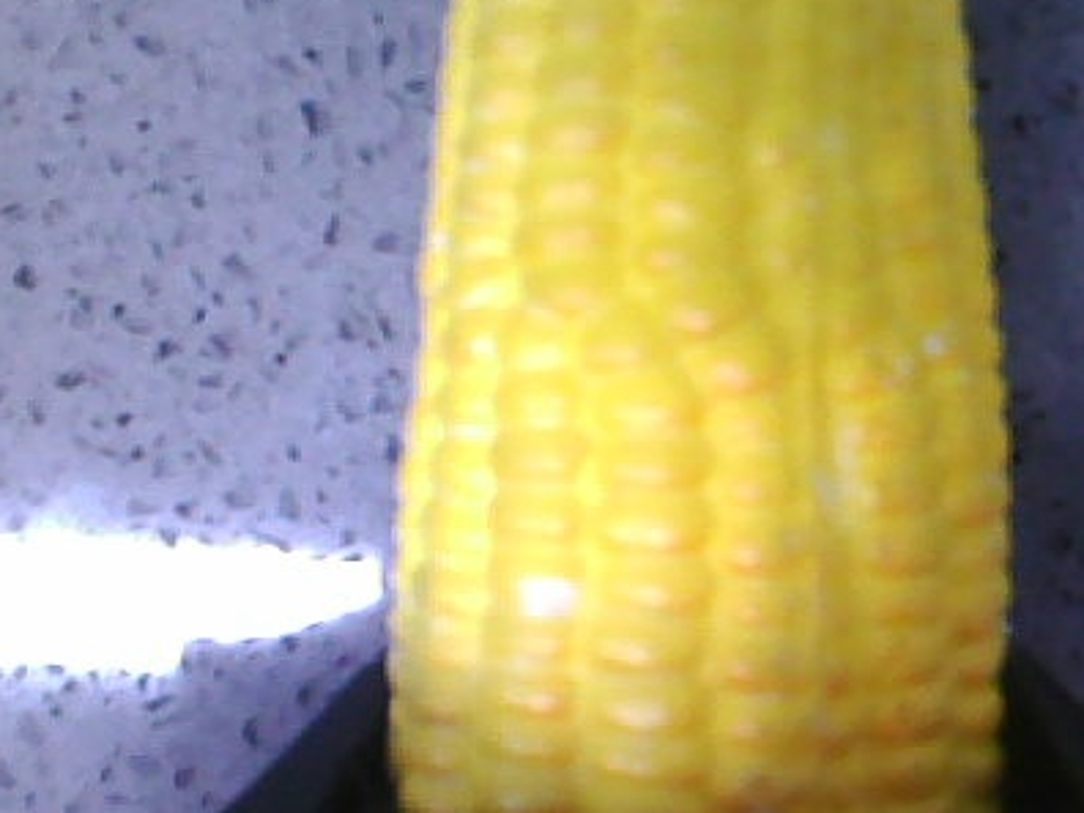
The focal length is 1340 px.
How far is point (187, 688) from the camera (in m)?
0.136
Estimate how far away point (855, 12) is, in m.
0.092
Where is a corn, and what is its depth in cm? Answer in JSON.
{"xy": [702, 474], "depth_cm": 8.3}
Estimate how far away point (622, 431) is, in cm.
8.4
